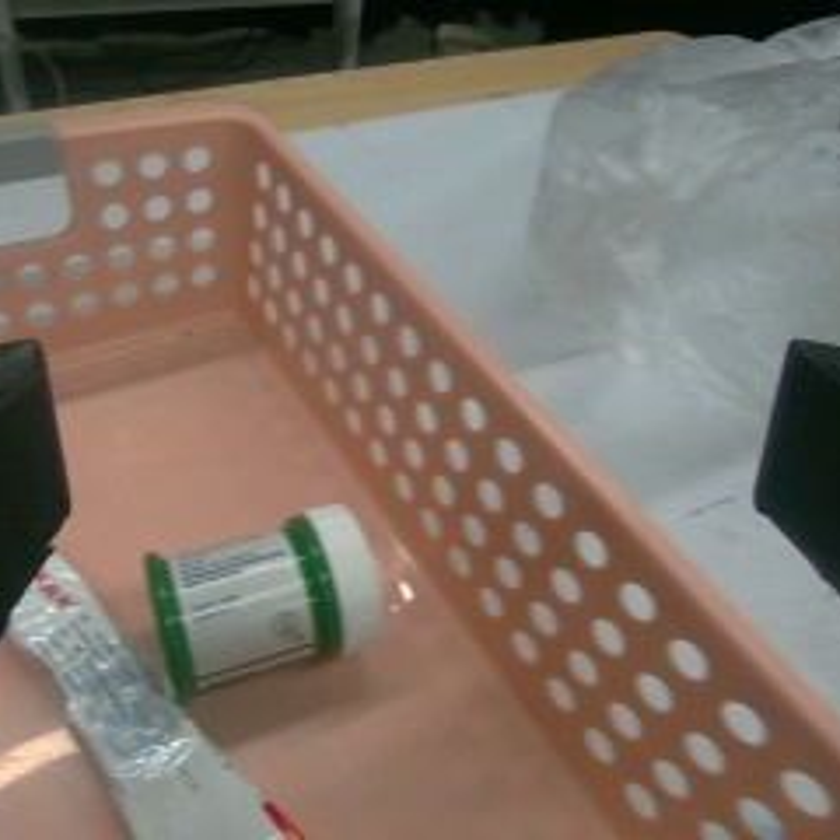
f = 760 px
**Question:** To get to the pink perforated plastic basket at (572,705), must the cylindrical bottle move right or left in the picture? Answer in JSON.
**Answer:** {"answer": "right"}

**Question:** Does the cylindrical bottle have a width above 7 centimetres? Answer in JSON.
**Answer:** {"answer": false}

